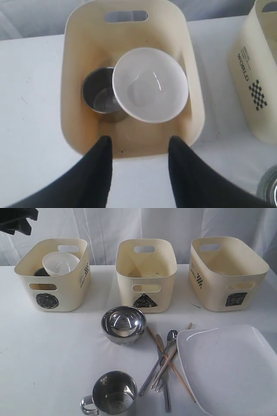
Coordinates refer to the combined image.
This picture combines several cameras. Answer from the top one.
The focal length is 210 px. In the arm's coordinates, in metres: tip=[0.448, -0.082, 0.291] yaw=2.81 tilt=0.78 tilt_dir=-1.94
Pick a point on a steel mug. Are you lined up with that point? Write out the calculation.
Steel mug: at (100, 92)
Where the gripper would land if lowered straight down: (133, 177)
Offset right in the image ≈ -0.066 m
Offset up in the image ≈ 0.152 m
Image right, in the arm's axes = (cos(yaw), sin(yaw)) = (cos(2.81), sin(2.81)) = (-0.946, 0.326)
Image up, in the arm's axes = (-sin(yaw), cos(yaw)) = (-0.326, -0.946)
Move = offset right × image right + offset up × image up = -0.066 × (-0.946, 0.326) + 0.152 × (-0.326, -0.946) = (0.013, -0.165) m
New position = tip + move = (0.448, -0.082) + (0.013, -0.165) = (0.461, -0.247) m
Length of the move = √(0.013² + (-0.165)²) = 0.166 m
Lined up (within 0.02 m)? 0.166 ≥ 0.02, so no
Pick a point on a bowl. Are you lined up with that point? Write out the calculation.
Bowl: at (150, 84)
Where the gripper would land if lowered straight down: (133, 177)
Offset right in the image ≈ 0.022 m
Offset up in the image ≈ 0.126 m
Image right, in the arm's axes = (cos(yaw), sin(yaw)) = (cos(2.81), sin(2.81)) = (-0.946, 0.326)
Image up, in the arm's axes = (-sin(yaw), cos(yaw)) = (-0.326, -0.946)
Move = offset right × image right + offset up × image up = 0.022 × (-0.946, 0.326) + 0.126 × (-0.326, -0.946) = (-0.062, -0.112) m
New position = tip + move = (0.448, -0.082) + (-0.062, -0.112) = (0.386, -0.194) m
Length of the move = √((-0.062)² + (-0.112)²) = 0.128 m
Lined up (within 0.02 m)? 0.128 ≥ 0.02, so no
